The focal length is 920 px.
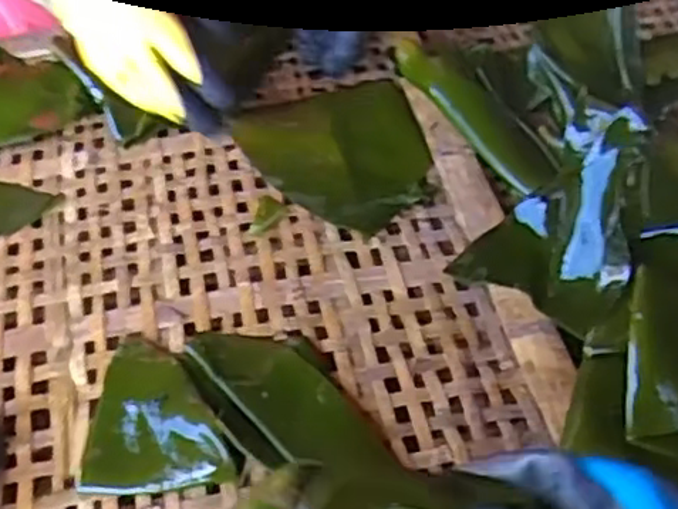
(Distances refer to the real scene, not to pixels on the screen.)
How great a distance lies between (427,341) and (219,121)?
0.743 feet

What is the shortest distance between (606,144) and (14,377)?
17.68 inches

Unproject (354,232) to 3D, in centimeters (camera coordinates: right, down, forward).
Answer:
(1.2, -1.7, 70.0)

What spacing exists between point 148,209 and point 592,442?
0.38m

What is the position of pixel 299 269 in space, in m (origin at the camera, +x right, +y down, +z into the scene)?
(-0.029, 0.011, 0.675)

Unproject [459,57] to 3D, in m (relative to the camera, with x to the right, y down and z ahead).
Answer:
(0.105, -0.171, 0.800)

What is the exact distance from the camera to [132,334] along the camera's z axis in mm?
638

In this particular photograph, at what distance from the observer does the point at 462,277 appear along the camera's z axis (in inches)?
26.43

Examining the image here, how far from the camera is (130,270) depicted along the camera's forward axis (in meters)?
0.68

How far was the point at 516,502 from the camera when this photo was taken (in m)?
0.38

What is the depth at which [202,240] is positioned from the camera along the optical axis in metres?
0.70

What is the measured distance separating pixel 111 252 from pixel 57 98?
0.671ft

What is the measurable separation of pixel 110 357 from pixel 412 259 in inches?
9.06

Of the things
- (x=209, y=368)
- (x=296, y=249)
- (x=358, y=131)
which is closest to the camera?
(x=209, y=368)

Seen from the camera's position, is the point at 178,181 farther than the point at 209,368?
Yes

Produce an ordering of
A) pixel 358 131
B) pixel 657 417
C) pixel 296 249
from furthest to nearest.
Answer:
pixel 358 131 > pixel 296 249 > pixel 657 417

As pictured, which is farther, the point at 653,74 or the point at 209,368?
the point at 653,74

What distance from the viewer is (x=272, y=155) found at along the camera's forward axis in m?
0.76

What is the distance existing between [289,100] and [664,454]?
17.07 inches

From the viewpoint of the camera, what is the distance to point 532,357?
24.51 inches

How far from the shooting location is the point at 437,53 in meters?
0.80

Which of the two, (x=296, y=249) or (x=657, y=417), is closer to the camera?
(x=657, y=417)

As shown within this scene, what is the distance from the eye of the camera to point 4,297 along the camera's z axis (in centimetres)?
66.6
